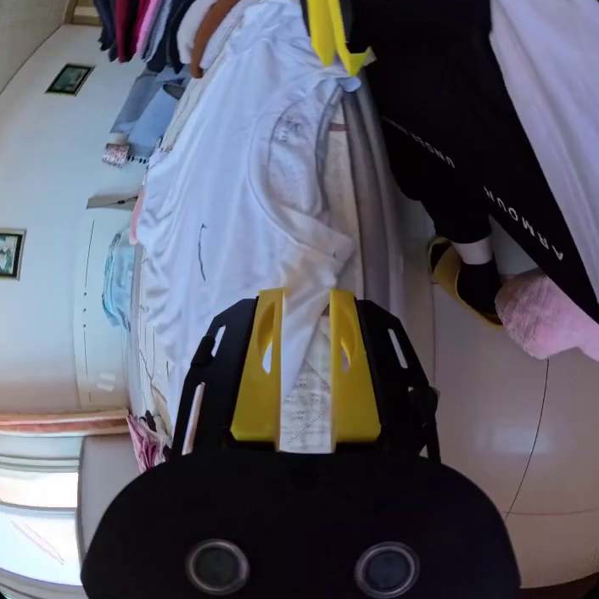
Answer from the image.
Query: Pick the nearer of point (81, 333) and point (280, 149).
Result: point (280, 149)
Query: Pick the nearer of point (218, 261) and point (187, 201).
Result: point (218, 261)
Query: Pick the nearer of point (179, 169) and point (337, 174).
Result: point (337, 174)
